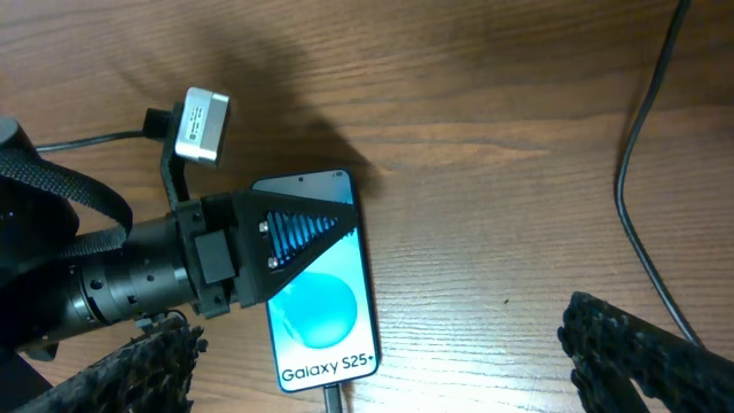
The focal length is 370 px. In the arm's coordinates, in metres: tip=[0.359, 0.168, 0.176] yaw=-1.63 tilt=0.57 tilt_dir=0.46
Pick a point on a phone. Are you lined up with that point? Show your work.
Phone: pixel (319, 309)
Going straight down, the gripper lands at: (441, 268)
Offset right in the picture ≈ -0.091 m
Offset up in the picture ≈ -0.033 m
Picture right, in the arm's axes = (cos(yaw), sin(yaw)) = (cos(-1.63), sin(-1.63)) = (-0.059, -0.998)
Picture up, in the arm's axes = (-sin(yaw), cos(yaw)) = (0.998, -0.059)
Move = offset right * picture right + offset up * picture up = -0.091 * (-0.059, -0.998) + (-0.033) * (0.998, -0.059) = (-0.028, 0.093) m
New position = tip + move = (0.359, 0.168) + (-0.028, 0.093) = (0.331, 0.261) m
Length of the move = sqrt((-0.028)^2 + 0.093^2) = 0.097 m
Lined up (within 0.02 m)? 0.097 >= 0.02, so no
